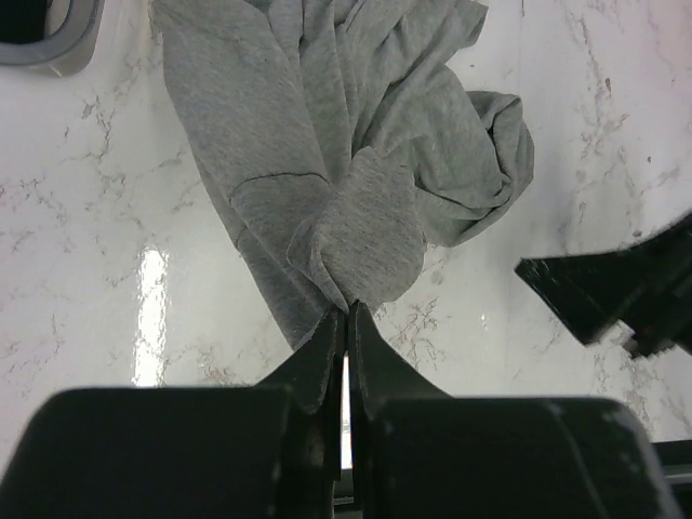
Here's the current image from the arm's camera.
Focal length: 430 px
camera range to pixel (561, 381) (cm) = 42
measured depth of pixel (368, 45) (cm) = 33
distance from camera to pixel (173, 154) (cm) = 32
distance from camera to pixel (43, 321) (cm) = 30
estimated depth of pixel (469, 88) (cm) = 40
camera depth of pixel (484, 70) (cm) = 40
